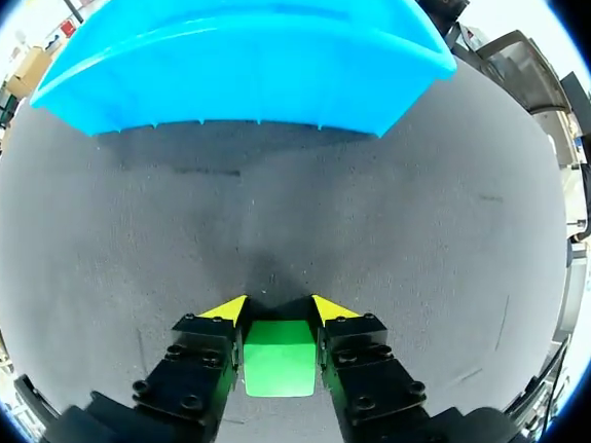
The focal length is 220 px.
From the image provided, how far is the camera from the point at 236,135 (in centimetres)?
10.7

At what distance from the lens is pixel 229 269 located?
0.100 m

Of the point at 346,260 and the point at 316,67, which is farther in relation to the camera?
the point at 346,260

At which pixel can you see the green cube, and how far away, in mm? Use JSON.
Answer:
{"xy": [279, 358], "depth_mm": 74}

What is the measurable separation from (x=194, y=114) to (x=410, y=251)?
0.464 ft

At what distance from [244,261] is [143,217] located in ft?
0.206

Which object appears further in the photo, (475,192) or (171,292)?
(475,192)

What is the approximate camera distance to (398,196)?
110mm

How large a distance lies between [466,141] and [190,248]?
7.87 inches

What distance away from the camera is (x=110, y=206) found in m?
0.097

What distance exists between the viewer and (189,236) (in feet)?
0.327

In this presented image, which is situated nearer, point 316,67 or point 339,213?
point 316,67

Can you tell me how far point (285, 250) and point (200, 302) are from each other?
0.051 meters

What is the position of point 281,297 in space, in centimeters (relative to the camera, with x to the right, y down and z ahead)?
(-0.7, 3.6, 10.0)

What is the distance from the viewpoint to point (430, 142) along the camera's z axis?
0.117 meters

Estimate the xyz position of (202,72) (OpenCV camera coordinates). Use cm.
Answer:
(-3.8, -6.2, 6.8)

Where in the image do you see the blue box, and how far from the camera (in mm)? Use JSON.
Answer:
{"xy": [239, 63], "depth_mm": 65}

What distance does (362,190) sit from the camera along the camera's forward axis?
109mm

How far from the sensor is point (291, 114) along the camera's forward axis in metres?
0.104
